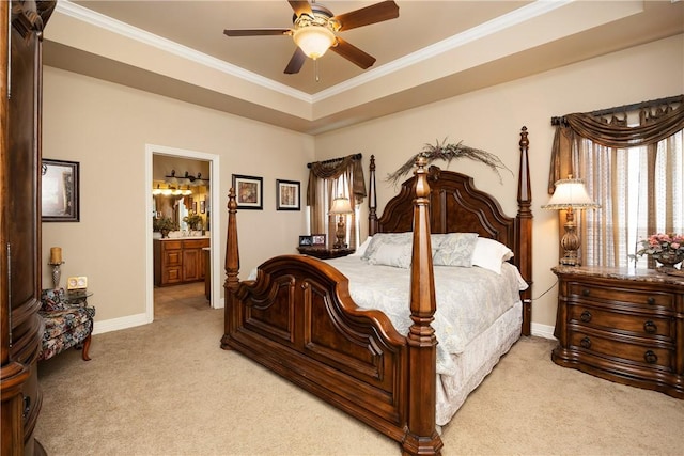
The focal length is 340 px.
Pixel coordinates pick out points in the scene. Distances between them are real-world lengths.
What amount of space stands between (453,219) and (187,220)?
227 inches

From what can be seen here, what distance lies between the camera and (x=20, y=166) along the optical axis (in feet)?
3.10

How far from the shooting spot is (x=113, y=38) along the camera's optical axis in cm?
313

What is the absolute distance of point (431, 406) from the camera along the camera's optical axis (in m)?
1.68

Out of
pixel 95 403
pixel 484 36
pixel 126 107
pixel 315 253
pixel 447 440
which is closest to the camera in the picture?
pixel 447 440

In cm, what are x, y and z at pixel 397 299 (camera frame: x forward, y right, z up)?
(200, 33, -43)

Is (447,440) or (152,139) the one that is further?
(152,139)

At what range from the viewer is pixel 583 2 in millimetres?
2668

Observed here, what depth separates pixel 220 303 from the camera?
468 centimetres

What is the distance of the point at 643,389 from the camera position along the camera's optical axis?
2.32 metres

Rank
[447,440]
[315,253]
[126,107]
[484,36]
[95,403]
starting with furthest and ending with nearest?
[315,253] > [126,107] > [484,36] > [95,403] > [447,440]

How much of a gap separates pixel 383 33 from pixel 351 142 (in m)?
1.99

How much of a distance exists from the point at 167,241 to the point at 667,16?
23.4 ft

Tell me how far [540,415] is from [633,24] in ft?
9.73

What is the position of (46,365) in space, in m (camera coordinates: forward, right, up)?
(2.76, -2.43, -1.13)

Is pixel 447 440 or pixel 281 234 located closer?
pixel 447 440

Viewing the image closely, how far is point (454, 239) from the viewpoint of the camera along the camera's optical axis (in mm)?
3346

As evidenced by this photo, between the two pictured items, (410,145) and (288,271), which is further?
(410,145)

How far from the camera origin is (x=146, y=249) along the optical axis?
4.00 metres

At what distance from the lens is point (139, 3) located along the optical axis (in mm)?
2869

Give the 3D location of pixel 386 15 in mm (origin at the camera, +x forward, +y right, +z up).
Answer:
(2170, 287, 1375)

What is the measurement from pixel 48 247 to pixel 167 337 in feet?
4.77

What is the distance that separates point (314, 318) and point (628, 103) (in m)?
3.27
